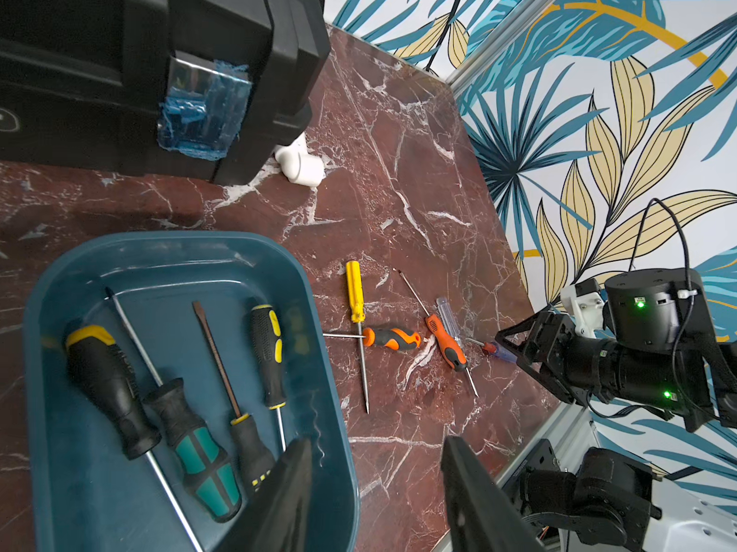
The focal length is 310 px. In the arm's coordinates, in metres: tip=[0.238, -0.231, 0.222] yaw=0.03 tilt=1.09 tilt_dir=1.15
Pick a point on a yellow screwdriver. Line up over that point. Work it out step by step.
Yellow screwdriver: pixel (353, 271)
Spot straight below the gripper: (215, 442)
Error right in the picture ≈ 0.120 m
Error up in the picture ≈ 0.166 m
Picture right, in the arm's axes = (cos(yaw), sin(yaw)) = (cos(0.03), sin(0.03)) = (1.000, 0.030)
Picture up, in the arm's axes = (-sin(yaw), cos(yaw)) = (-0.030, 1.000)
Move = error right × picture right + error up × picture up = 0.120 × (1.000, 0.030) + 0.166 × (-0.030, 1.000) = (0.115, 0.170) m
Goal = tip + move = (0.238, -0.231) + (0.115, 0.170) = (0.353, -0.061) m
Distance to move = √(0.115² + 0.170²) = 0.205 m
Already lined up (within 0.02 m)? 0.205 ≥ 0.02, so no
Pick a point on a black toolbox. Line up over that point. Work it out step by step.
Black toolbox: pixel (52, 71)
Spot straight below the gripper: (215, 442)
Error right in the picture ≈ -0.132 m
Error up in the picture ≈ 0.161 m
Picture right, in the arm's axes = (cos(yaw), sin(yaw)) = (cos(0.03), sin(0.03)) = (1.000, 0.030)
Picture up, in the arm's axes = (-sin(yaw), cos(yaw)) = (-0.030, 1.000)
Move = error right × picture right + error up × picture up = -0.132 × (1.000, 0.030) + 0.161 × (-0.030, 1.000) = (-0.137, 0.157) m
Goal = tip + move = (0.238, -0.231) + (-0.137, 0.157) = (0.101, -0.074) m
Distance to move = √((-0.137)² + 0.157²) = 0.208 m
Already lined up (within 0.02 m)? 0.208 ≥ 0.02, so no
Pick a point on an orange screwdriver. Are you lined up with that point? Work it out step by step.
Orange screwdriver: pixel (452, 351)
Spot straight below the gripper: (215, 442)
Error right in the picture ≈ 0.282 m
Error up in the picture ≈ 0.099 m
Picture right, in the arm's axes = (cos(yaw), sin(yaw)) = (cos(0.03), sin(0.03)) = (1.000, 0.030)
Picture up, in the arm's axes = (-sin(yaw), cos(yaw)) = (-0.030, 1.000)
Move = error right × picture right + error up × picture up = 0.282 × (1.000, 0.030) + 0.099 × (-0.030, 1.000) = (0.279, 0.107) m
Goal = tip + move = (0.238, -0.231) + (0.279, 0.107) = (0.517, -0.124) m
Distance to move = √(0.279² + 0.107²) = 0.299 m
Lined up (within 0.02 m)? 0.299 ≥ 0.02, so no
